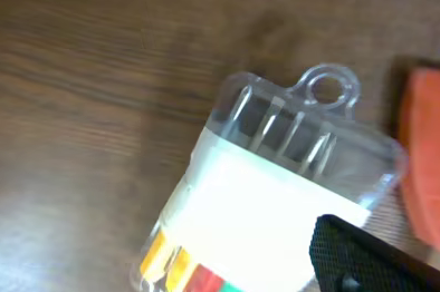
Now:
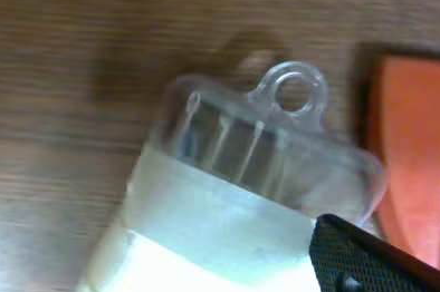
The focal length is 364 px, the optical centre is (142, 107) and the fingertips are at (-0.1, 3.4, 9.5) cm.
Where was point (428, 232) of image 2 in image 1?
out of view
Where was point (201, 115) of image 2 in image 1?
[251, 104]
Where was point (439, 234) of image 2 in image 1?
out of view
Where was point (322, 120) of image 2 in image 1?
[353, 113]
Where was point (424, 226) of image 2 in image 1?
out of view
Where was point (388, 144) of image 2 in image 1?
[414, 136]
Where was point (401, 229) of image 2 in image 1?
[420, 206]
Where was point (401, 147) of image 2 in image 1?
[425, 140]
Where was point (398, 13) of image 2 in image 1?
[432, 35]
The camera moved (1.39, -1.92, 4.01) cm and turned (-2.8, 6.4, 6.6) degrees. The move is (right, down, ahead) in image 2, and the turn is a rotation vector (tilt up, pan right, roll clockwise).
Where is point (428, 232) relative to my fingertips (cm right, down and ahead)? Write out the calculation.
Match in image 1: out of view, so can't triangulate
Estimated depth ≈ 11.5 cm
Right of the camera ≈ 9.2 cm
Down from the camera ≈ 4.0 cm
Offset = (right, down, depth) - fingertips = (9.2, 4.0, 11.5) - (-0.1, 3.4, 9.5) = (9.3, 0.6, 2.0) cm
Between the fingers? no
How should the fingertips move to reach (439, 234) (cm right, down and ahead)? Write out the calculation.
Match in image 1: out of view, so can't triangulate
Estimated depth ≈ 11.5 cm
Right of the camera = (x - centre x) · depth / focal length = (439 - 142) · 11.5 / 364 = 9.4 cm
Down from the camera = (y - centre y) · depth / focal length = (234 - 107) · 11.5 / 364 = 4.0 cm
Offset = (right, down, depth) - fingertips = (9.4, 4.0, 11.5) - (-0.1, 3.4, 9.5) = (9.5, 0.6, 2.0) cm
Between the fingers? no
